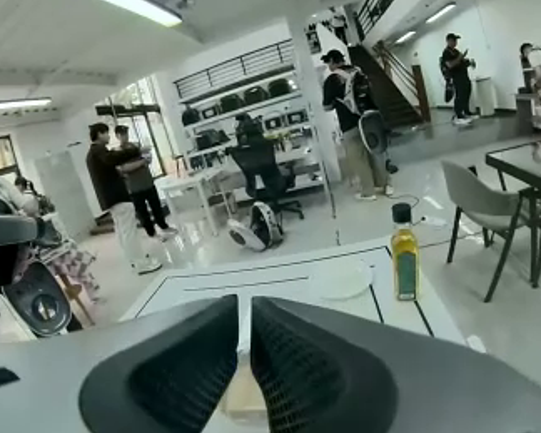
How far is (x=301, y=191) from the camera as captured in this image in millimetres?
3961

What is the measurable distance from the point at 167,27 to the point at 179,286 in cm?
360.7

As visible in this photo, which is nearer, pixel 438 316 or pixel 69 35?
pixel 438 316

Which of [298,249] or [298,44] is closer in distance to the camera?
[298,249]

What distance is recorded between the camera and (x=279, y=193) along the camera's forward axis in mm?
2845

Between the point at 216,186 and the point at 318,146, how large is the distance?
1582 mm

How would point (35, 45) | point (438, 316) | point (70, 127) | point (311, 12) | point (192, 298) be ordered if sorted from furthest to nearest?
1. point (70, 127)
2. point (311, 12)
3. point (35, 45)
4. point (192, 298)
5. point (438, 316)

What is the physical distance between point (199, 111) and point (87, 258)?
8.499ft

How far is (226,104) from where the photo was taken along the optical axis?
340.4cm

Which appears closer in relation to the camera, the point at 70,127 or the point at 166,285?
the point at 166,285

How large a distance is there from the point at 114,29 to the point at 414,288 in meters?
3.733

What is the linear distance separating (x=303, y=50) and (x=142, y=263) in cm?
361.8

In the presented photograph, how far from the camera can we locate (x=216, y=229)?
10.860 ft

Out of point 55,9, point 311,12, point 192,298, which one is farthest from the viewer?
point 311,12

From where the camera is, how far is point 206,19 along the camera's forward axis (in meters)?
2.936

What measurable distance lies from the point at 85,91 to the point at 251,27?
3.478 m

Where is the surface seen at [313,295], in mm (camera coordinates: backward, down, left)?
(-610, 188, -102)

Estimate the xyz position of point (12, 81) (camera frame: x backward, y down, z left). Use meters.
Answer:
(-2.033, -1.639, 3.403)

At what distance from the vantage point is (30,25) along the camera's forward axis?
4.797 feet

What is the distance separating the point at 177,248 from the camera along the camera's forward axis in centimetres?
316.8

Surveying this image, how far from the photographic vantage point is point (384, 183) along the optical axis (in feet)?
9.689

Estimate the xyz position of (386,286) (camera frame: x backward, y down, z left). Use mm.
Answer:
(-563, 164, -262)

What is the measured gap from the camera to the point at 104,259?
331.8 cm
